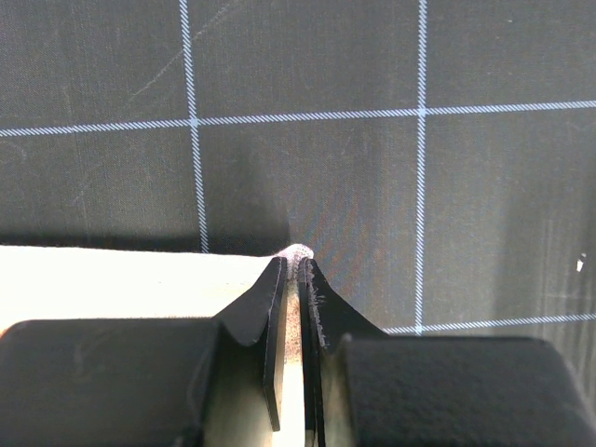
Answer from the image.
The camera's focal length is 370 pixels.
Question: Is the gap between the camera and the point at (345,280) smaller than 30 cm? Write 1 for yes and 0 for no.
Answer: 1

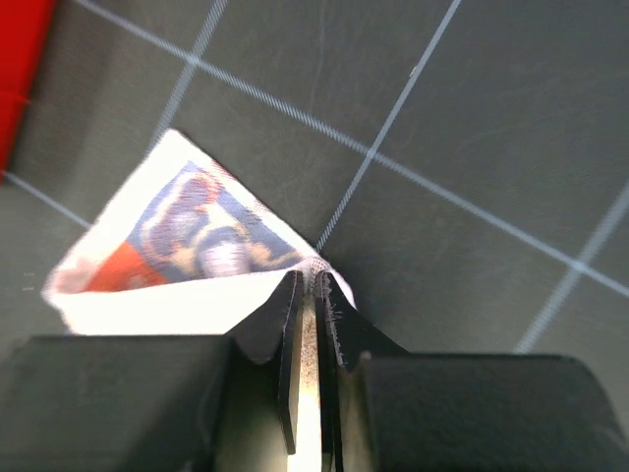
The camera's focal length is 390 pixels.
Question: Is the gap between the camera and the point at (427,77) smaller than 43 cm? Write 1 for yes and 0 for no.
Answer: 1

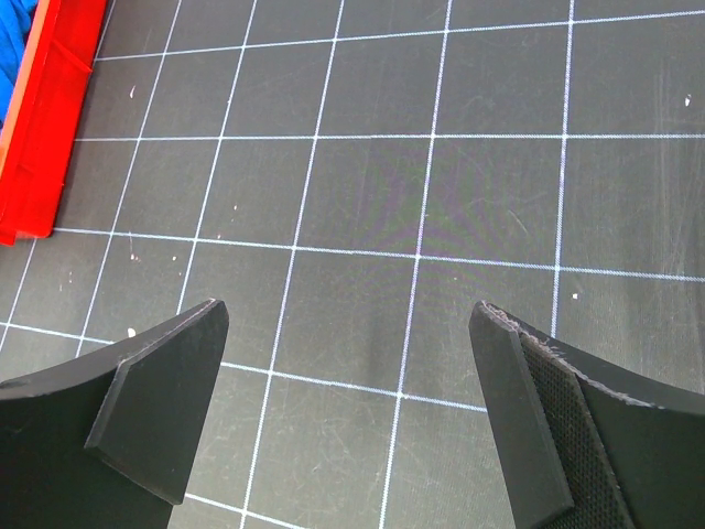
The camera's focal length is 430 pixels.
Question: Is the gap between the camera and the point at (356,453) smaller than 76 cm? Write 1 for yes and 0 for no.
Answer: 1

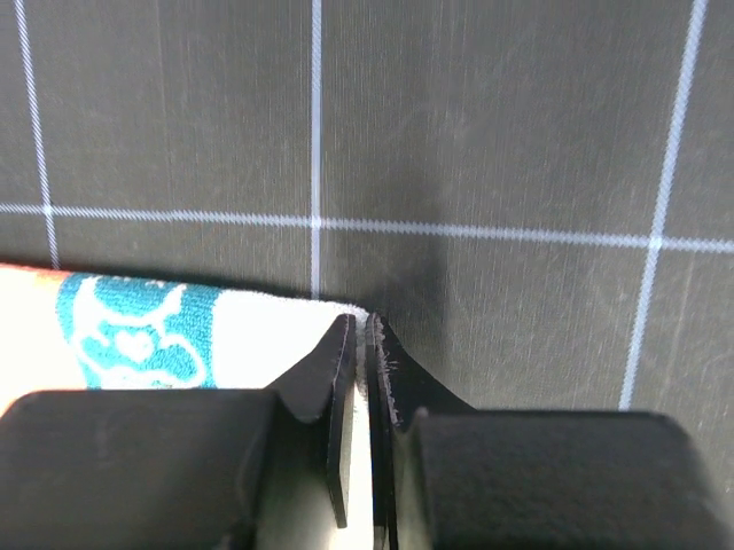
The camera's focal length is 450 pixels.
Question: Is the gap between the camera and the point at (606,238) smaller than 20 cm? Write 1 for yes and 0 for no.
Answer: 1

